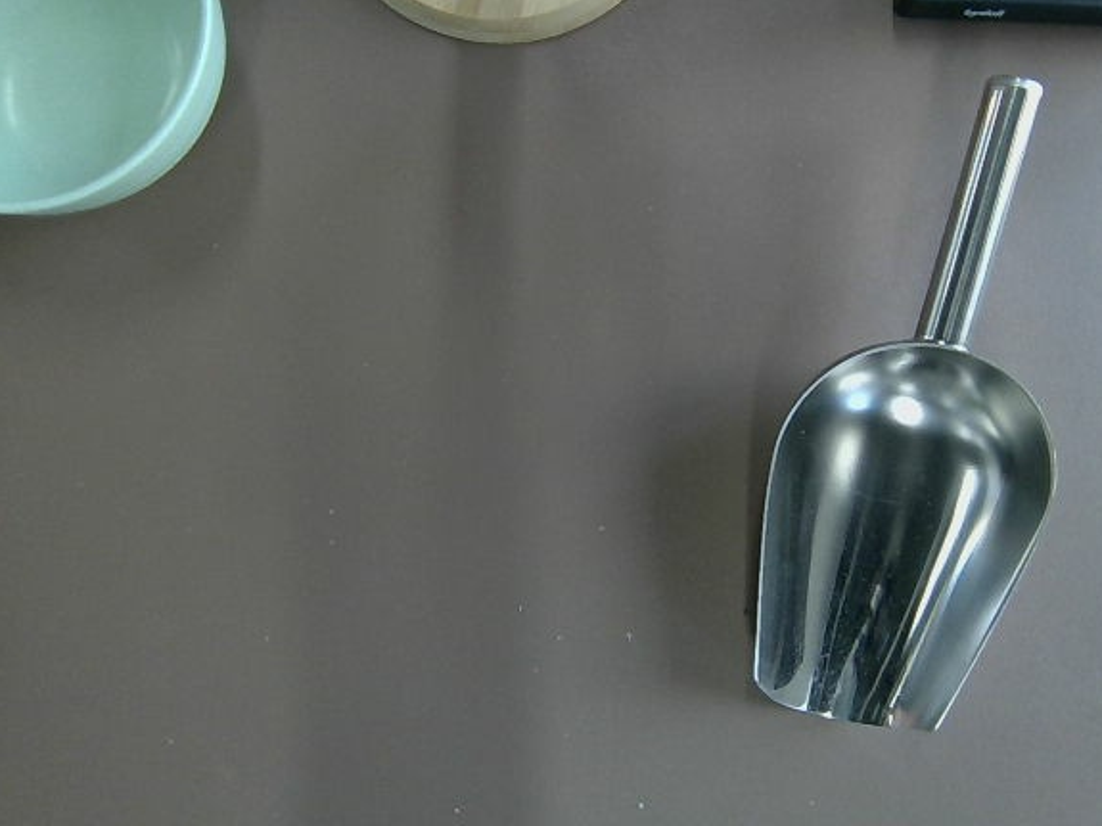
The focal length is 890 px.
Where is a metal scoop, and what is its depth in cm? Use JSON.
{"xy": [909, 481], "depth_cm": 32.3}
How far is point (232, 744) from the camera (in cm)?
34.0
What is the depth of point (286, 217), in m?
0.354
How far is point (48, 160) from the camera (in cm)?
34.2
